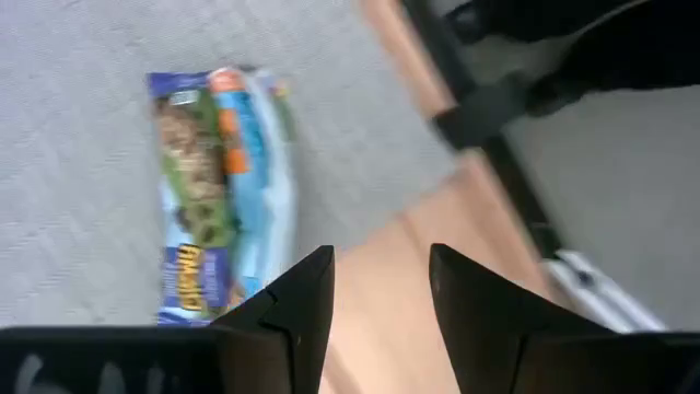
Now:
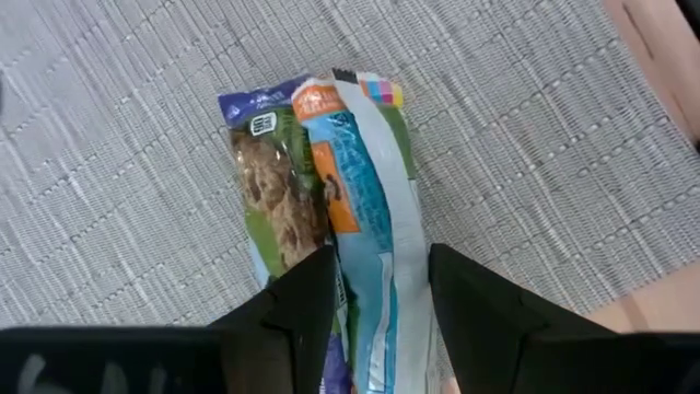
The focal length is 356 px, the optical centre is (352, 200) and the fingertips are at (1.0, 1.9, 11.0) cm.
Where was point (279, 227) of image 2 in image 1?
[190, 170]
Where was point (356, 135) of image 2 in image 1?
[253, 107]
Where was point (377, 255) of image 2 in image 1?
[261, 190]
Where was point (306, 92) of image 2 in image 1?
[218, 76]
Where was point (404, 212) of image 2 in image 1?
[282, 160]
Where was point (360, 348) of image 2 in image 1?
[242, 261]
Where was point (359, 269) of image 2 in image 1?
[246, 200]
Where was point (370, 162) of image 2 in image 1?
[262, 126]
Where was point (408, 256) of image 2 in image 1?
[282, 191]
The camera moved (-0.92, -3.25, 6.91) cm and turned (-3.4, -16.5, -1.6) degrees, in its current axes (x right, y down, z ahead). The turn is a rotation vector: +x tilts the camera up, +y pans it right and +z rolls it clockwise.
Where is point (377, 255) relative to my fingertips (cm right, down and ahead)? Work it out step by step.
Same point in image 1: (261, 190)
Lens distortion: small
Without the rotation = (261, 190) rotated by (3.4, 16.5, 1.6) degrees = (366, 168)
Disparity in y = 168 - 255 = -87 px
Pixels from centre = 168 - 200 = -32 px
Depth = (focal length · move down - pixels from centre · move ahead) / disparity = (356 · (-3.25) - (-32) · 6.91) / (-87) = (-1157 - (-221.12)) / (-87) = -935.88 / (-87) = 10.8 cm
Right of the camera = (x - centre x) · depth / focal length = (377 - 352) · 10.8 / 356 = 0.8 cm
Down from the camera = (y - centre y) · depth / focal length = (255 - 200) · 10.8 / 356 = 1.7 cm
From the fingertips = (right, down, depth) - fingertips = (0.8, 1.7, 10.8) - (1.0, 1.9, 11.0) = (-0.2, -0.2, -0.2) cm
If I closed now, would that point be between the fingertips? yes
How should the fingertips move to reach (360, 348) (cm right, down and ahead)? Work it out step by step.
Same point in image 1: (242, 261)
Lens distortion: small
Without the rotation = (242, 261) rotated by (3.4, 16.5, 1.6) degrees = (347, 236)
Disparity in y = 236 - 348 = -112 px
Pixels from centre = 236 - 200 = 36 px
Depth = (focal length · move down - pixels from centre · move ahead) / disparity = (356 · (-3.25) - 36 · 6.91) / (-112) = (-1157 - 248.76) / (-112) = -1405.76 / (-112) = 12.6 cm
Right of the camera = (x - centre x) · depth / focal length = (360 - 352) · 12.6 / 356 = 0.3 cm
Down from the camera = (y - centre y) · depth / focal length = (348 - 200) · 12.6 / 356 = 5.2 cm
From the fingertips = (right, down, depth) - fingertips = (0.3, 5.2, 12.6) - (1.0, 1.9, 11.0) = (-0.7, 3.3, 1.6) cm
If I closed now, would that point be between the fingertips? no
